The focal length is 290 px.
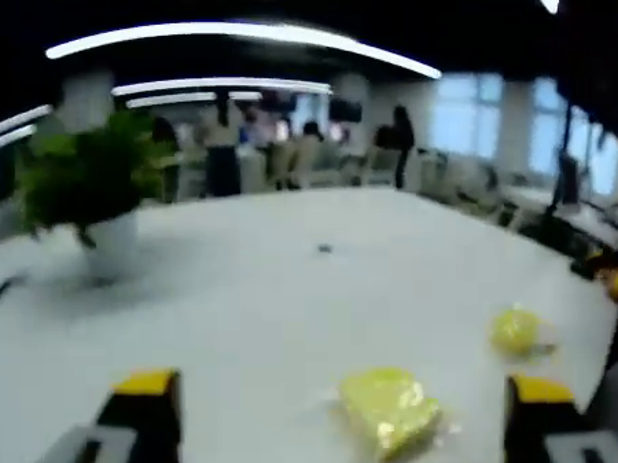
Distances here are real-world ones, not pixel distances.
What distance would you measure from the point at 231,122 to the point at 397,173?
2.026 meters

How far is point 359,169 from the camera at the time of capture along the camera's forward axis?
327.0 centimetres

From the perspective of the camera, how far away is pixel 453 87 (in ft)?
14.020

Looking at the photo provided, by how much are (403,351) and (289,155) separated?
2.788 metres

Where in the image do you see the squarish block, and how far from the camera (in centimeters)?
(389, 411), 21.1 centimeters

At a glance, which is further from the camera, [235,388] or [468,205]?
[468,205]

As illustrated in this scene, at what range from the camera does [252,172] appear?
10.328 ft

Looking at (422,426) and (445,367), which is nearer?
(422,426)

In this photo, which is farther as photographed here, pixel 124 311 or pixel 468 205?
pixel 468 205

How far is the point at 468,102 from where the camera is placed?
409.3 centimetres

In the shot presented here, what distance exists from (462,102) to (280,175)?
11.819ft

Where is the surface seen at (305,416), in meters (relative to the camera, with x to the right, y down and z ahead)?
(-0.009, 0.187, 0.248)

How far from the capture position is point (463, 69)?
401.1cm

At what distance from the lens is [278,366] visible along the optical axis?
316 mm

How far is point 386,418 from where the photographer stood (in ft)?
0.669

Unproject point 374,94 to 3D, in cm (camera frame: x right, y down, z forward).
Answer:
(139.4, -311.3, 583.5)

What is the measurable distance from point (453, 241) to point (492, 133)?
14.290 ft

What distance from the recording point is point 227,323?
1.270 ft
